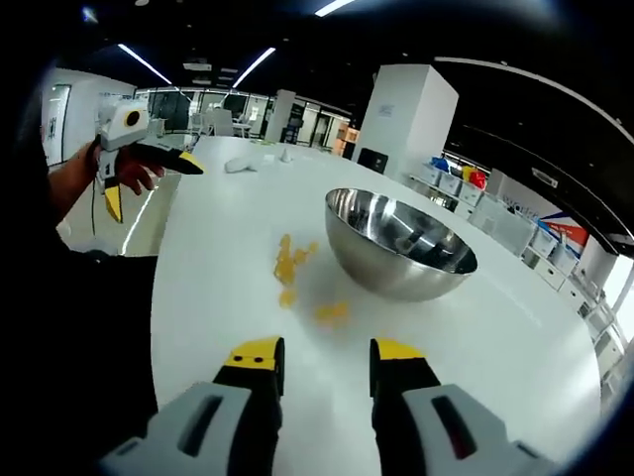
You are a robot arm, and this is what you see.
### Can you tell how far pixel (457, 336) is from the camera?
20.8 cm

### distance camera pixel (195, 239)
24.3 cm

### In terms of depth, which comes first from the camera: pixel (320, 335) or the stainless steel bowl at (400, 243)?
pixel (320, 335)

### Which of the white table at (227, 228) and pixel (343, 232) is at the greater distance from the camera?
the white table at (227, 228)

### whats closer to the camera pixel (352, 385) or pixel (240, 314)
pixel (352, 385)

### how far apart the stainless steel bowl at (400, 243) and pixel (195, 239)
28.5 cm

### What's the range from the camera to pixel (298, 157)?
107.4 cm

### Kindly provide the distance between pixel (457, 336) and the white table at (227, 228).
35.4 cm

